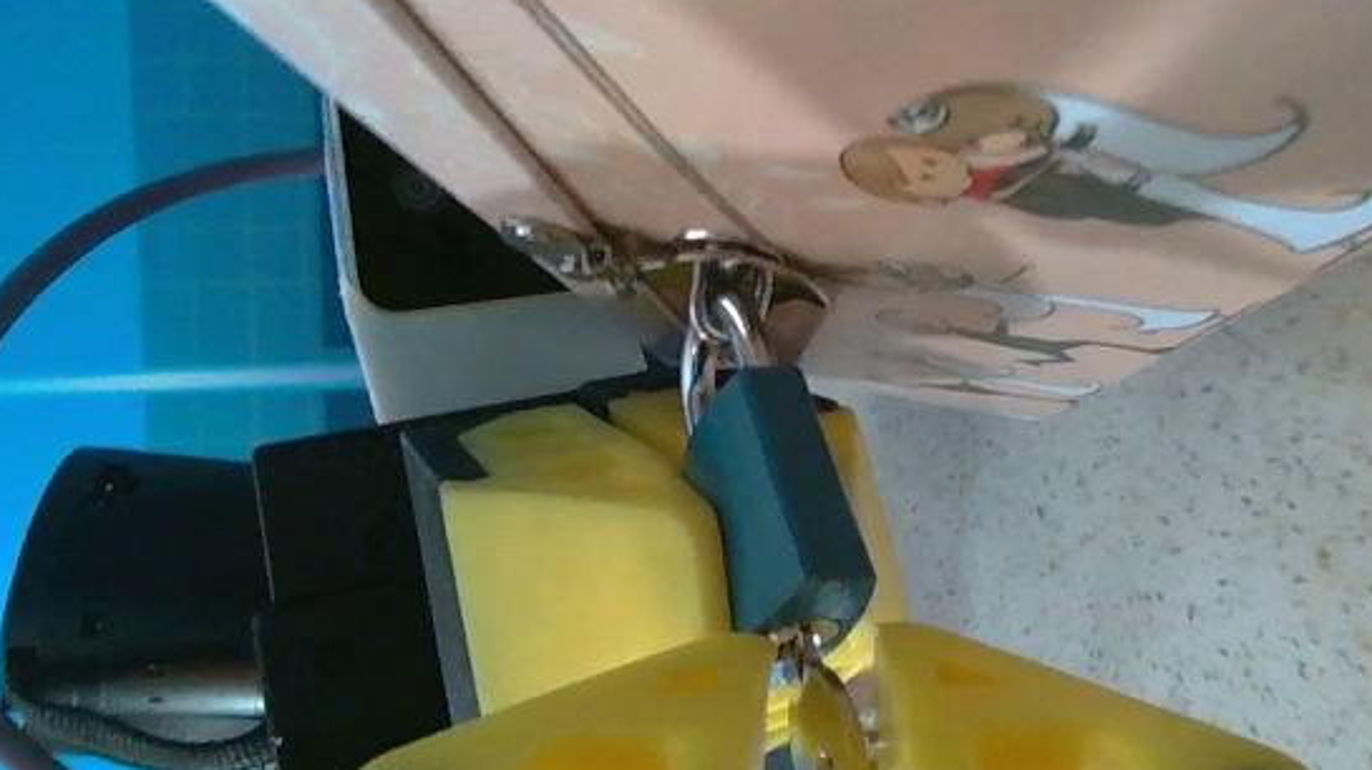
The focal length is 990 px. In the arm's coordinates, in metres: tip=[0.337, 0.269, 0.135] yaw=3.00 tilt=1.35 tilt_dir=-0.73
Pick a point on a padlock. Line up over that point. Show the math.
Padlock: pixel (779, 496)
Spot straight below the gripper: (816, 670)
Gap right in the picture ≈ 0.003 m
Gap up in the picture ≈ 0.017 m
Picture right, in the arm's axes = (cos(yaw), sin(yaw)) = (cos(3.00), sin(3.00)) = (-0.990, 0.141)
Picture up, in the arm's axes = (-sin(yaw), cos(yaw)) = (-0.141, -0.990)
Move = gap right × picture right + gap up × picture up = 0.003 × (-0.990, 0.141) + 0.017 × (-0.141, -0.990) = (-0.005, -0.016) m
New position = tip + move = (0.337, 0.269) + (-0.005, -0.016) = (0.332, 0.253) m
Length of the move = √((-0.005)² + (-0.016)²) = 0.017 m
Already lined up (within 0.02 m)? 0.017 < 0.02, so yes
